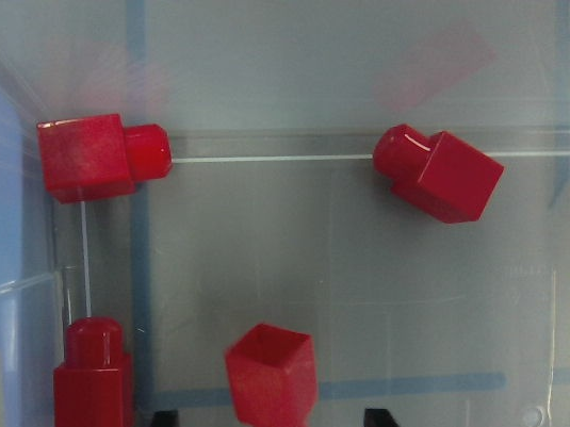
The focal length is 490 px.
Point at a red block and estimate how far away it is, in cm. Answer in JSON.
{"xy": [271, 389], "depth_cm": 21.8}
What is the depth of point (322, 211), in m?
0.27
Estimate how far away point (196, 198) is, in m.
0.26
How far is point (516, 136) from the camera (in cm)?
27.3
